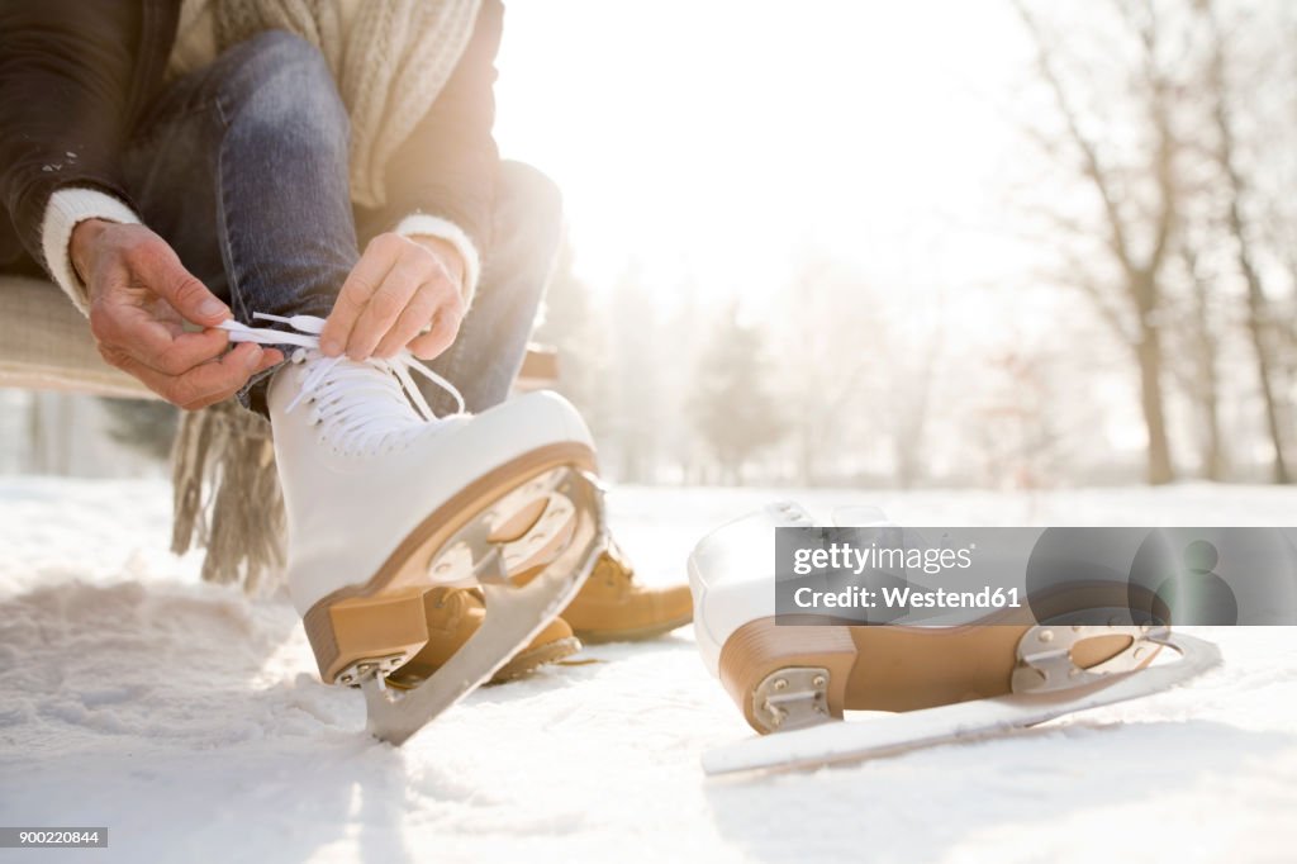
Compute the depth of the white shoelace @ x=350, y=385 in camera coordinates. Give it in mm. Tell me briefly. About 578 millimetres.
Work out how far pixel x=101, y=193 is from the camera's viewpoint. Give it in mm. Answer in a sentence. I'd say 603 millimetres.
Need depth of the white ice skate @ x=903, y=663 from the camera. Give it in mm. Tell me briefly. 575 millimetres, roughly.
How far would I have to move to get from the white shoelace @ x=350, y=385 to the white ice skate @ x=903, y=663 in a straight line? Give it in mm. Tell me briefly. Somewhere around 344 millimetres.
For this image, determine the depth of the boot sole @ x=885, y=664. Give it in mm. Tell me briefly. Looks like 572 millimetres.
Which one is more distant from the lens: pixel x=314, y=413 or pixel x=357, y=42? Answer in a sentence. Pixel x=357, y=42 is further.
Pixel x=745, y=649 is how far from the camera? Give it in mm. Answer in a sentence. That's 548 millimetres.
